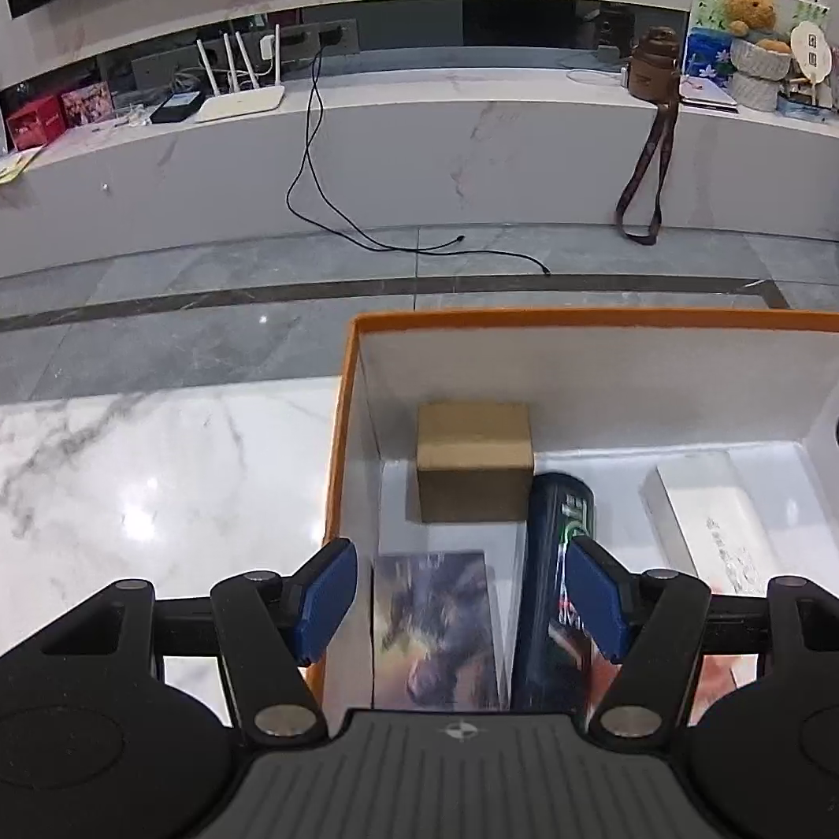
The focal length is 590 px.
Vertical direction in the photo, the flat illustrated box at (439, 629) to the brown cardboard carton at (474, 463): up.
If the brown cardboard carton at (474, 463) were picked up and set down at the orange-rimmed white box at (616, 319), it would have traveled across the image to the right.
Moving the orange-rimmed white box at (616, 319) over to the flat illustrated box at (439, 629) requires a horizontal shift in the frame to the left.
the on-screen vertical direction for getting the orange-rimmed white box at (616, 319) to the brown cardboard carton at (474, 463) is down
